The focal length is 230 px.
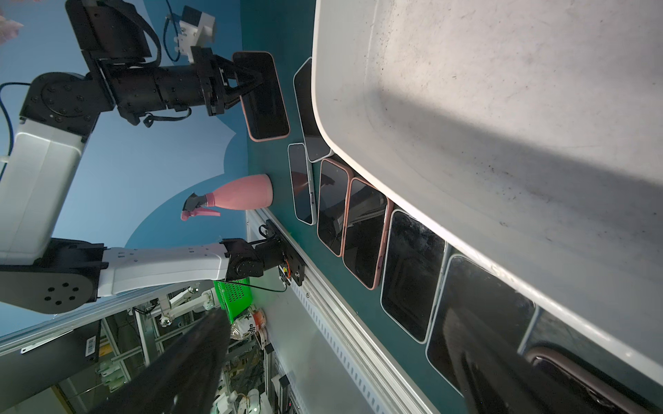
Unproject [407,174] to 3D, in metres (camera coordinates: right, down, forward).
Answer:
(0.070, -0.019, 0.213)

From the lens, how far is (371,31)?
0.839 feet

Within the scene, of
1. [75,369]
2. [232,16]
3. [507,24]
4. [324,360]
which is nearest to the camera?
[507,24]

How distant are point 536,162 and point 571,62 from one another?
0.062m

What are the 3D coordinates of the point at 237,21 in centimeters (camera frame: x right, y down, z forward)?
(-24.2, -41.8, 59.5)

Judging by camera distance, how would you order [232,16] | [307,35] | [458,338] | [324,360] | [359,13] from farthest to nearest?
[232,16]
[324,360]
[307,35]
[359,13]
[458,338]

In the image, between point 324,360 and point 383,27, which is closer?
point 383,27

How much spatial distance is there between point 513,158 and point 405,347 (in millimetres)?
259

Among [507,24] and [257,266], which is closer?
[507,24]

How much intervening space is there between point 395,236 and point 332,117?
15.3 centimetres

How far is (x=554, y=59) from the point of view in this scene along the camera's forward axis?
0.158m

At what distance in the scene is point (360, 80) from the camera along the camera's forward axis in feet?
0.893

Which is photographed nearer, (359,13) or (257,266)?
(359,13)

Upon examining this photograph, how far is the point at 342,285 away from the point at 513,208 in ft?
0.983

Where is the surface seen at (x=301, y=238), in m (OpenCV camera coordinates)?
(-0.065, 0.086, 0.510)

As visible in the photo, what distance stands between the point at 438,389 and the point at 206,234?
2.435 feet

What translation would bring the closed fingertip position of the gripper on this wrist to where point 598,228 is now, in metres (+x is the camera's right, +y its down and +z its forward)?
(0.175, -0.031, 0.057)

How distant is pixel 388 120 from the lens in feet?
0.900

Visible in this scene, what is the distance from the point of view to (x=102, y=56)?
0.920ft

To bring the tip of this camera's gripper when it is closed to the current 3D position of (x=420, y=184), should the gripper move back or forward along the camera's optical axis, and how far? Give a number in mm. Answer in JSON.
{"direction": "forward", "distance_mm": 107}

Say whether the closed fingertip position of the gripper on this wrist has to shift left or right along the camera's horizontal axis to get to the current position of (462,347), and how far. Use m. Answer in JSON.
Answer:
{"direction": "right", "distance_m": 0.046}

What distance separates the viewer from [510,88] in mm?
180

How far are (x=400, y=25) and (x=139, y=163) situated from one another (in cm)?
68.9

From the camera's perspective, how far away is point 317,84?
250mm

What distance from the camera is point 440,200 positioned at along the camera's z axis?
185mm

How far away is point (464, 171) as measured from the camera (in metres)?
0.213

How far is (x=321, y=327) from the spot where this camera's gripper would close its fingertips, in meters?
0.455
